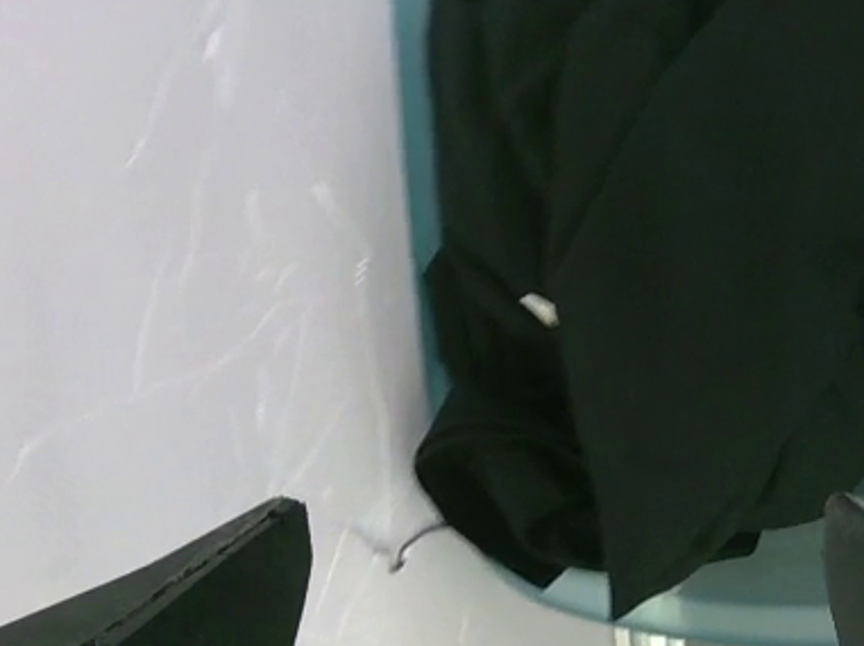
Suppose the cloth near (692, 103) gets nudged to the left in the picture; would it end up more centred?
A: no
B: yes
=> B: yes
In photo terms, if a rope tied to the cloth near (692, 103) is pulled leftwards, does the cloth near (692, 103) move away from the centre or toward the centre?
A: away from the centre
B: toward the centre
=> B: toward the centre
